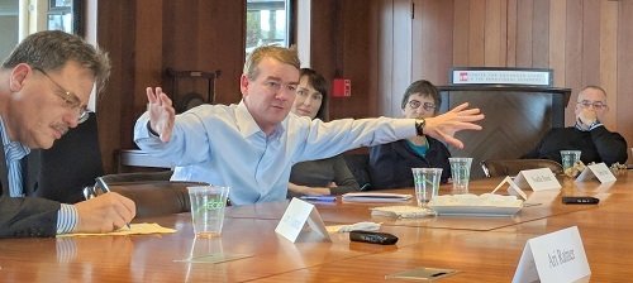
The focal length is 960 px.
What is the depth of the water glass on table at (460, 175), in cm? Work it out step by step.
Opposite edges: (460, 157), (460, 193)
Physical size across the view ≈ 12.8 cm
Size in the image = 193 − 157 = 36 px
Depth = focal length × physical size / size in the image = 960 × 12.8 / 36 = 341.3 cm
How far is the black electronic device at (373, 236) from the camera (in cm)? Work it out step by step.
Opposite edges: (349, 234), (398, 240)
Physical size across the view ≈ 10.0 cm
Size in the image = √((398 − 349)² + (240 − 234)²) = 49 px
Depth = focal length × physical size / size in the image = 960 × 10.0 / 49 = 195.9 cm
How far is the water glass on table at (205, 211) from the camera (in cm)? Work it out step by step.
Opposite edges: (208, 185), (208, 237)
Physical size across the view ≈ 11.1 cm
Size in the image = 237 − 185 = 52 px
Depth = focal length × physical size / size in the image = 960 × 11.1 / 52 = 204.9 cm
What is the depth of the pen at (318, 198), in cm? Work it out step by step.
Opposite edges: (300, 198), (336, 198)
Physical size across the view ≈ 11.8 cm
Size in the image = 336 − 300 = 36 px
Depth = focal length × physical size / size in the image = 960 × 11.8 / 36 = 314.7 cm
